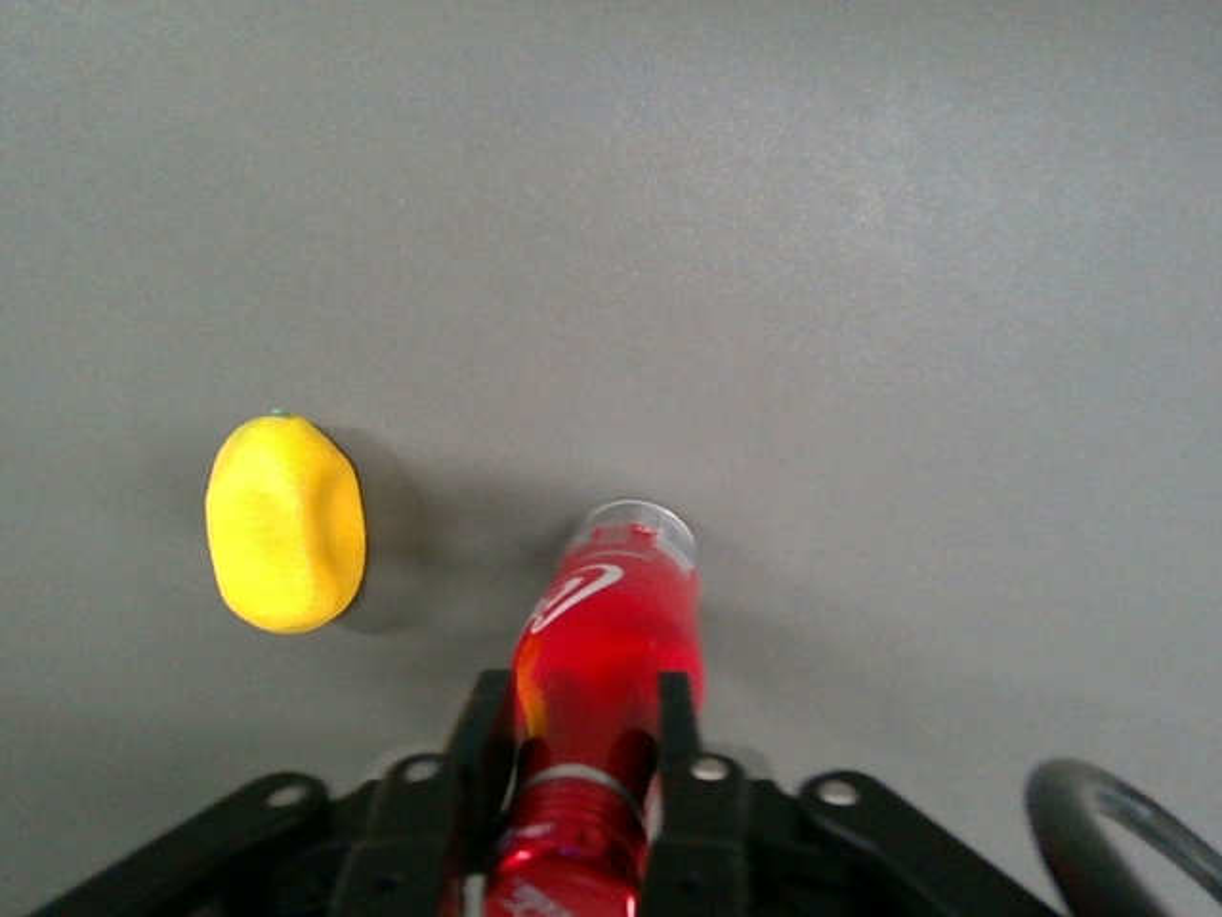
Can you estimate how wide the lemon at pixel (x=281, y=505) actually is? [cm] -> 5.1 cm
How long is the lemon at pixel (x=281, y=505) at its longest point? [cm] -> 7.7 cm
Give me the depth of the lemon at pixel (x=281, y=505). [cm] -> 24.2 cm
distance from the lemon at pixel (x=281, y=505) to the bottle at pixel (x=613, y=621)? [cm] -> 13.7 cm
